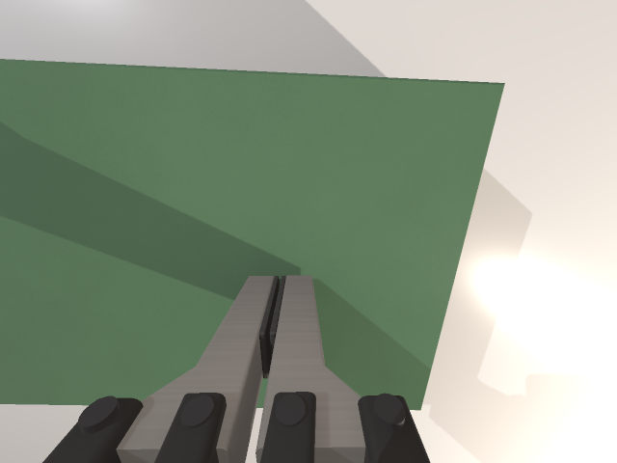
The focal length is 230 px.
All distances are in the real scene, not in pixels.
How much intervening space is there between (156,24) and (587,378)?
333 millimetres

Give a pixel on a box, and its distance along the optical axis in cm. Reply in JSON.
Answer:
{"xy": [220, 205], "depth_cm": 7.6}

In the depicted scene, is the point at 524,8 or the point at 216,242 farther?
the point at 524,8

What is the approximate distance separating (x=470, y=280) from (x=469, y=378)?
0.080 meters

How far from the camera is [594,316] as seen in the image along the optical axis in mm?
149

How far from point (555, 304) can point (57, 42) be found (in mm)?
297

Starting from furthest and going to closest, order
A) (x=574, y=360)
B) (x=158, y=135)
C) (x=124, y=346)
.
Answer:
(x=574, y=360) → (x=124, y=346) → (x=158, y=135)

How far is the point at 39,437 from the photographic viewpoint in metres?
0.176

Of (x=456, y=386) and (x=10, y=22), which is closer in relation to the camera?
(x=10, y=22)

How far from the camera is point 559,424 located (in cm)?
17.9

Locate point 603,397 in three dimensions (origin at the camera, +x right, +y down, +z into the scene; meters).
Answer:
(0.217, 0.122, 0.171)

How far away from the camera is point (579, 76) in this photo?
0.108 meters

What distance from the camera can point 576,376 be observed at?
0.164 metres

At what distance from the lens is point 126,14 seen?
0.098 m

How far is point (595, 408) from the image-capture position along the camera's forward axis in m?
0.174

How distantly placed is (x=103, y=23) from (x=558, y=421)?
1.224 ft

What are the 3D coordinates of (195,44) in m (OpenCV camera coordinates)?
(-0.050, -0.082, 0.102)

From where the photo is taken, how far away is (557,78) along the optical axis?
10.8cm
